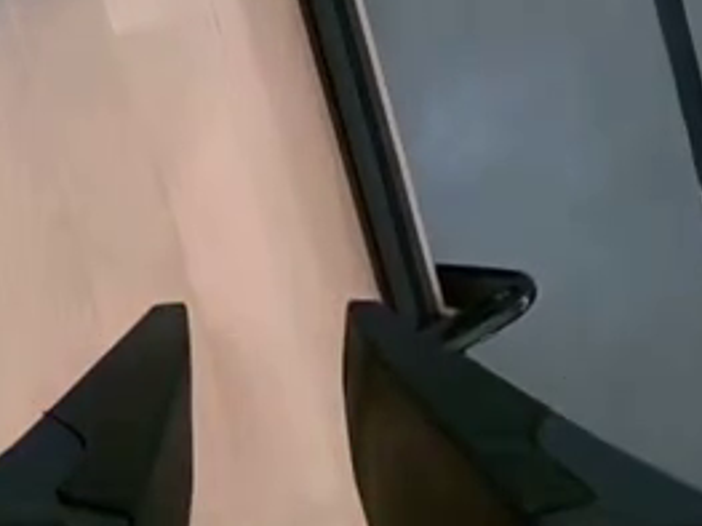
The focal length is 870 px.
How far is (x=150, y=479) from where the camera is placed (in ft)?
0.216

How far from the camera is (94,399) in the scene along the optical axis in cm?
7.6

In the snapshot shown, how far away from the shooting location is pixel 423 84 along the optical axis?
1485 millimetres

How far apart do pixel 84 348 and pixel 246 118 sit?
0.137m

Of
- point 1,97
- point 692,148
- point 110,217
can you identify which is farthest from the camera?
point 692,148

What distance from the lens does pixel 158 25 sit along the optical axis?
401 mm

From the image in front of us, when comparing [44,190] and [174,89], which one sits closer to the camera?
[44,190]

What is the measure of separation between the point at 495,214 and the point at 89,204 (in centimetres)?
124.0

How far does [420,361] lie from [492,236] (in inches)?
59.05

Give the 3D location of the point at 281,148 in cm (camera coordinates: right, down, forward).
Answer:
(-3.6, -5.7, 43.7)

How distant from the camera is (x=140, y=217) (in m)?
0.401

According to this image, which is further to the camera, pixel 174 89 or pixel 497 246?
pixel 497 246

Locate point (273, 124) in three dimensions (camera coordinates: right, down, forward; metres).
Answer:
(-0.039, -0.069, 0.434)

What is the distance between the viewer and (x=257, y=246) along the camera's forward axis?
43.3cm

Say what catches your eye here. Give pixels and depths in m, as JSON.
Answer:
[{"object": "dark frame rail", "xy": [356, 137], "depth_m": 0.448}]

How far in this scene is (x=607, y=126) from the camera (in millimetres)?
1694

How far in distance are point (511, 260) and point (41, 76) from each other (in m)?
1.290

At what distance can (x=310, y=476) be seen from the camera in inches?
17.86
